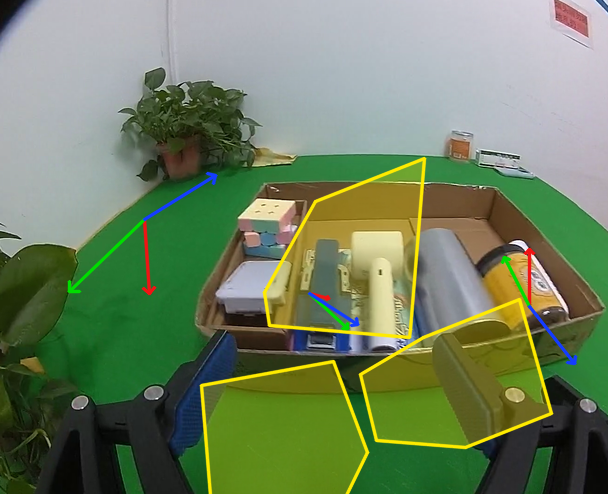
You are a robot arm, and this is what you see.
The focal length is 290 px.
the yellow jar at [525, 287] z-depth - 21.3 cm
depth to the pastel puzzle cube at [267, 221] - 32.8 cm
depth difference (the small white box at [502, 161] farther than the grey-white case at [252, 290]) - 52.5 cm
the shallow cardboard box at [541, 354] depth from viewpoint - 20.1 cm
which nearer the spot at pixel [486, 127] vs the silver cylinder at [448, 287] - the silver cylinder at [448, 287]
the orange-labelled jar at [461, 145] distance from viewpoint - 81.5 cm
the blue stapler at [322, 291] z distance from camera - 28.1 cm
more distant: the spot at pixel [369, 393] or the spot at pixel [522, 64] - the spot at pixel [522, 64]
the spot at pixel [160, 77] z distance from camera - 73.2 cm
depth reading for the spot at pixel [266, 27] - 72.0 cm
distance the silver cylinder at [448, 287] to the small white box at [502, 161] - 82.8 cm
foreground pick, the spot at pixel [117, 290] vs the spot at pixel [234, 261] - the spot at pixel [234, 261]
